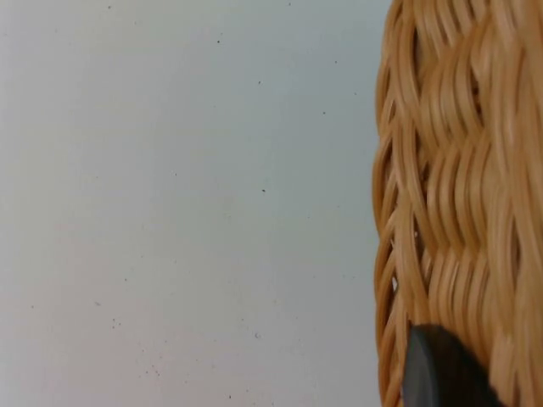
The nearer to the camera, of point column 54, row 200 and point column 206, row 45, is point column 54, row 200.
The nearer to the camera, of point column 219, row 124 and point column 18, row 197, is point column 18, row 197.
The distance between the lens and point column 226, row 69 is 303 mm.
